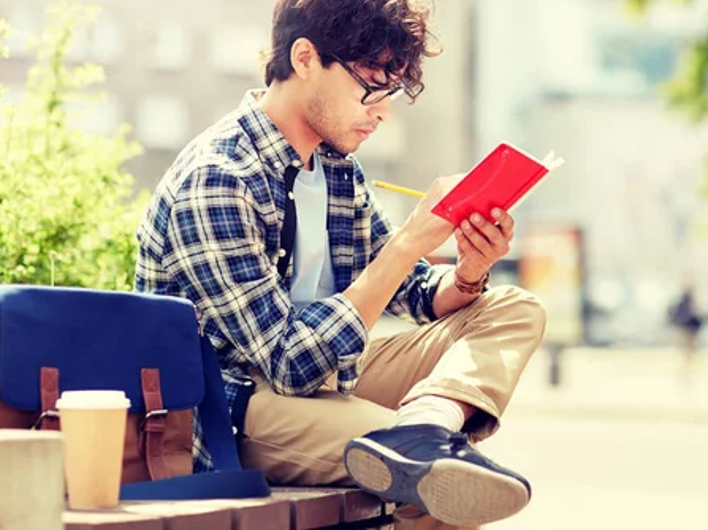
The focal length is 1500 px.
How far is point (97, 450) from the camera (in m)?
2.537
